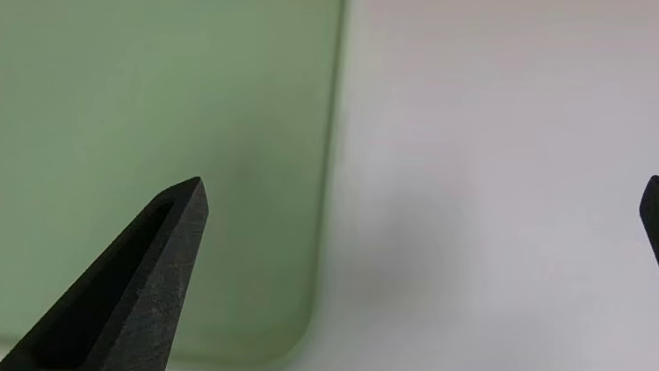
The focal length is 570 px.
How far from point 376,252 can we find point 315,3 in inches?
5.97

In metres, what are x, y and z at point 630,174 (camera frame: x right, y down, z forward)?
(0.158, -0.006, 0.287)

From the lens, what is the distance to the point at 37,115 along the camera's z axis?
338mm

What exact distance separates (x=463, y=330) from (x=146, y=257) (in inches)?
8.30

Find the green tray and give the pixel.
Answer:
(25, 119)

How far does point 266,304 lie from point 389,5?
0.184 meters

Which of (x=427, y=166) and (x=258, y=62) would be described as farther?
(x=258, y=62)

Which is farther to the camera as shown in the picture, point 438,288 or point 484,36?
point 484,36

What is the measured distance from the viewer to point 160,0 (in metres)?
0.353

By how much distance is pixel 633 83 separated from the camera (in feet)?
0.994

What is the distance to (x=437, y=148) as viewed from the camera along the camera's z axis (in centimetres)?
30.5

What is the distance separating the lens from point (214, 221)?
1.003 feet

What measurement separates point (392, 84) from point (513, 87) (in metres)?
0.067

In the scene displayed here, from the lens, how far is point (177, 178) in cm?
31.6

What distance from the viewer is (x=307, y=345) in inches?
11.05

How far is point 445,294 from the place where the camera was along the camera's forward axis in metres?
0.280

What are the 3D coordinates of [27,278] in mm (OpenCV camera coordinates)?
(-158, 49, 309)

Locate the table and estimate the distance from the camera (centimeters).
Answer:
(553,164), 29.4 centimeters

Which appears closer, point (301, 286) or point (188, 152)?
point (301, 286)
